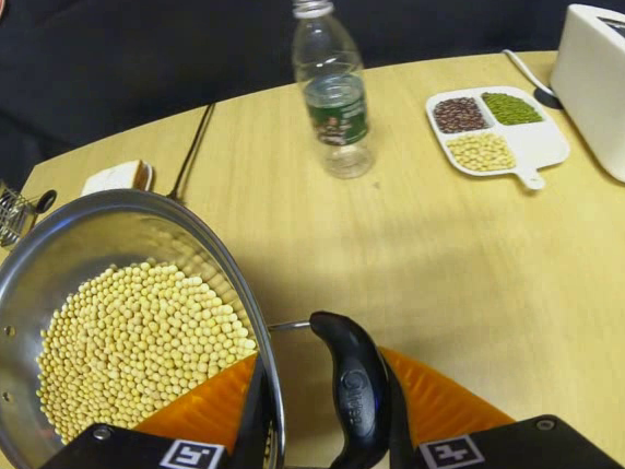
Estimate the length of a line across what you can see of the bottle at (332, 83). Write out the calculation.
True size ≈ 5.7 cm
Endpoints: (299, 89), (362, 79)
Apparent size = √((362 - 299)² + (89 - 79)²) = 64 px
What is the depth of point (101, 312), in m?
0.209
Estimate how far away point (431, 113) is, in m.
0.413
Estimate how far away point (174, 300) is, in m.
0.210
